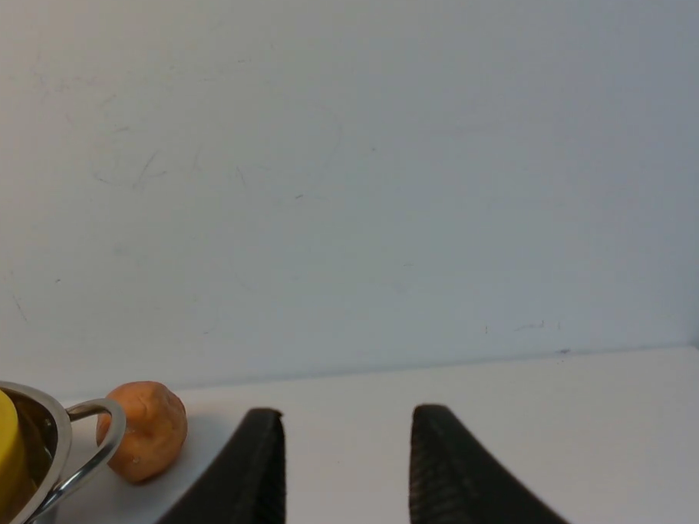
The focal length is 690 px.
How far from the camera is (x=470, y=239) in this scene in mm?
588

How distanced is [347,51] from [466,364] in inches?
11.53

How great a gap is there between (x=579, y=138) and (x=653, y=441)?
235 millimetres

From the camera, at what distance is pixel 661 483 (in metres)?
0.457

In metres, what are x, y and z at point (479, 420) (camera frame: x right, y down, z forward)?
(0.102, 0.125, 0.548)

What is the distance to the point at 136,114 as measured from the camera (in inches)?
21.34

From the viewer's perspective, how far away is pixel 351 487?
47.9cm

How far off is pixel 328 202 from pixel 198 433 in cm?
21.8

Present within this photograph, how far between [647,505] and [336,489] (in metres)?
0.198

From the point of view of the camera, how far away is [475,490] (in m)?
0.086

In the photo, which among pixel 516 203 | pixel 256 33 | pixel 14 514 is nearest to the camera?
pixel 14 514

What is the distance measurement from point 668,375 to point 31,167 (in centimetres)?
54.8

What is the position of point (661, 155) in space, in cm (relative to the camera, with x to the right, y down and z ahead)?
(24.7, -8.4, 56.7)

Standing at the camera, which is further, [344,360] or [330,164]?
[344,360]

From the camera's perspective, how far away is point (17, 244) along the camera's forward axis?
575mm

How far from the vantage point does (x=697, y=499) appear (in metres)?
0.441

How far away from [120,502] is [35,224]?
0.240 meters

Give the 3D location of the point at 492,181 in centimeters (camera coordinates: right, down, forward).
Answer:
(11.6, -6.5, 57.0)

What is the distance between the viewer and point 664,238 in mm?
592

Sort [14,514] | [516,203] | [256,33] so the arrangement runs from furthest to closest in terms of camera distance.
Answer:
1. [516,203]
2. [256,33]
3. [14,514]

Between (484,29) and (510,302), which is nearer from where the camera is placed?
(484,29)

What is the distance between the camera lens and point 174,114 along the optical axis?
0.543 meters

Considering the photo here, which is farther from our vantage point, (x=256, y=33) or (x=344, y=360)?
(x=344, y=360)
